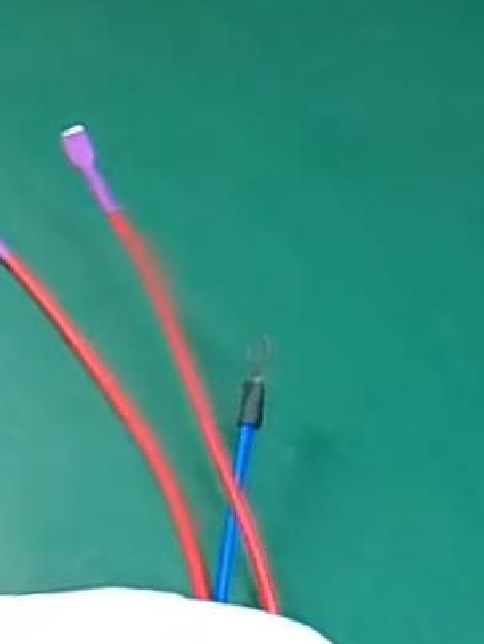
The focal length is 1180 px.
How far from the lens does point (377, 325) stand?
1.289ft

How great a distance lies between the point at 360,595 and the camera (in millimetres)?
341

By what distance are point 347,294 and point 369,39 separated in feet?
0.389

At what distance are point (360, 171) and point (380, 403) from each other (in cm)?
9.6

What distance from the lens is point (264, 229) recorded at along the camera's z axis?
0.415 m

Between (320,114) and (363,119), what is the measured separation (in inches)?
0.64

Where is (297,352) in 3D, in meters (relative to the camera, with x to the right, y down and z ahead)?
(0.018, 0.010, 0.380)

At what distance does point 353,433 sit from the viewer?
14.57 inches

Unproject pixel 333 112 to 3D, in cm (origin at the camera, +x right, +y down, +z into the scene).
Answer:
(3.4, -7.8, 44.0)

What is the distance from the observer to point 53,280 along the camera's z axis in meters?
0.399

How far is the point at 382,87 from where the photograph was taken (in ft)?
1.463

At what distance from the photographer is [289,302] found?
396 mm

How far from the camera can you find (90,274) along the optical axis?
399 mm

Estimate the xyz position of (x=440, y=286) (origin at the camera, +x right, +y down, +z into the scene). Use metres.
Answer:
(0.068, -0.012, 0.403)

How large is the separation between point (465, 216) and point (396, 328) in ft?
0.177

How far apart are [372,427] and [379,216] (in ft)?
0.276

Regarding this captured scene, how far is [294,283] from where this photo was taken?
15.80 inches
